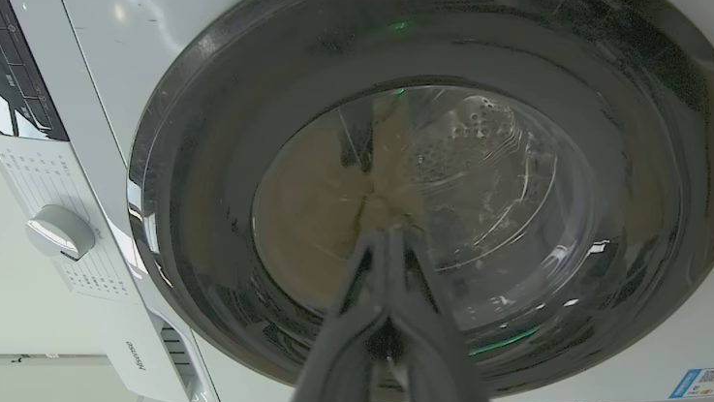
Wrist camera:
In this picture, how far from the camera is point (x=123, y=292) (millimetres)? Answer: Around 529 millimetres.
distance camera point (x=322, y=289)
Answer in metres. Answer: Point (x=322, y=289) sits about 0.500 metres away.
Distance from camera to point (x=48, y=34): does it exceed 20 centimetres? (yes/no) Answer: Yes
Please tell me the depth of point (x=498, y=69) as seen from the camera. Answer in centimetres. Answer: The depth is 31.6 centimetres.
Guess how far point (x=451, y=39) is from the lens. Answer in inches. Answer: It's about 11.8 inches away.
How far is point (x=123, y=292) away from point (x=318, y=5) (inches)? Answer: Estimated: 15.7 inches.
